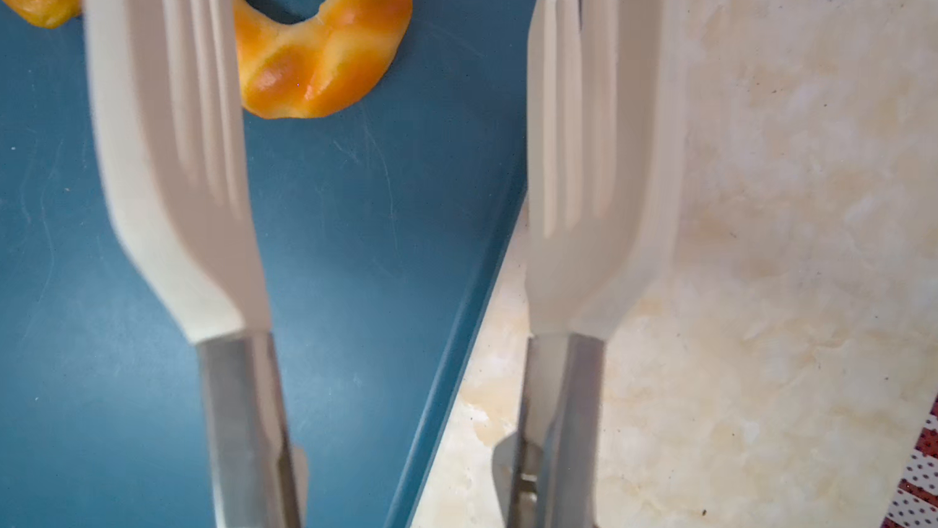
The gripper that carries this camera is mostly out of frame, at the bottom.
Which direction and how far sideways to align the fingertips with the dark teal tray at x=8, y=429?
7.3 in to the left

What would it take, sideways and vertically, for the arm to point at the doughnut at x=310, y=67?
1.5 in to the left / 3.1 in up

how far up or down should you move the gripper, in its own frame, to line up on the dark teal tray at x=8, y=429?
2.5 in down

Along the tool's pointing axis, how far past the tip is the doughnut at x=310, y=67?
4.8 in

